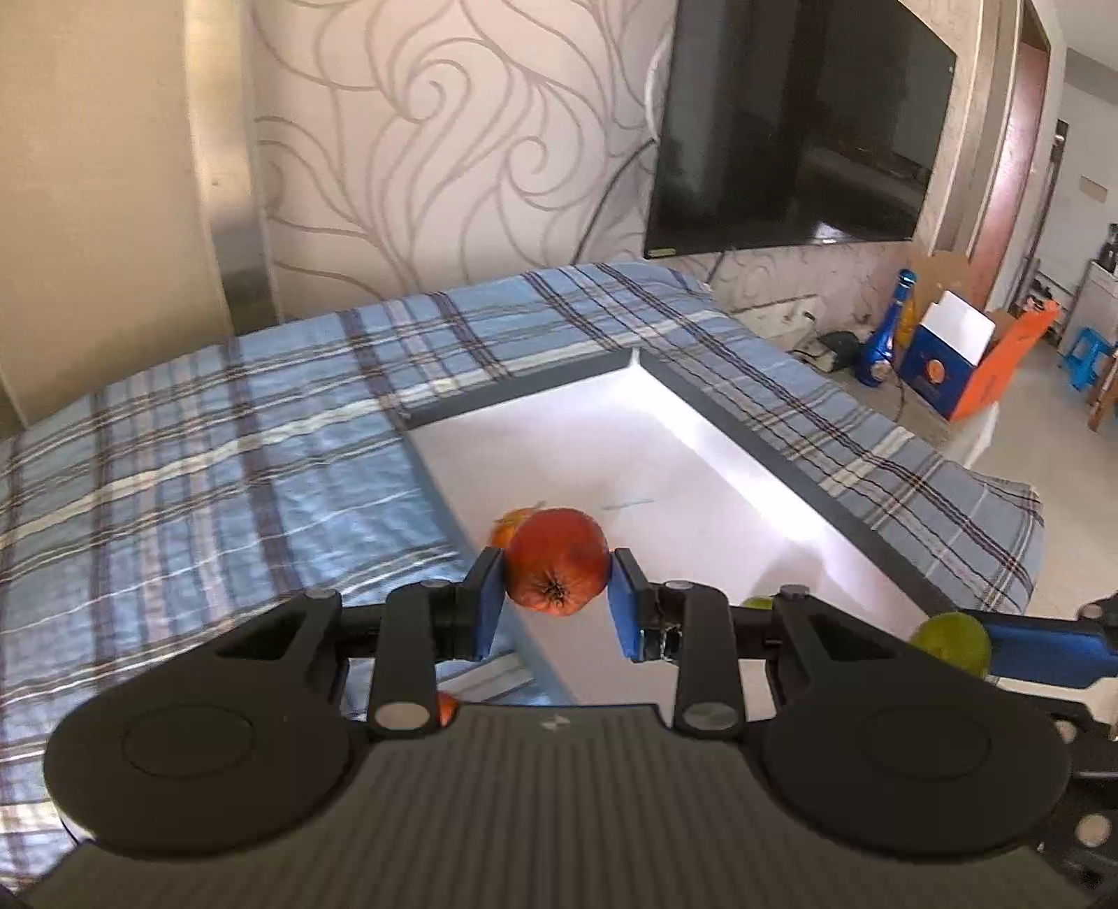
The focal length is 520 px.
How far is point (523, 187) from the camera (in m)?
0.58
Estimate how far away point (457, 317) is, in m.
0.44
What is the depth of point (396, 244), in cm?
54.3
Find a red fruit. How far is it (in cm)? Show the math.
Location: (557, 560)
Endpoints: (557, 508), (557, 614)
Apparent size = 614 - 508 = 106 px
Physical size ≈ 2.9 cm
Distance from the camera = focal length × physical size / apparent size = 520 × 2.9 / 106 = 14.2 cm
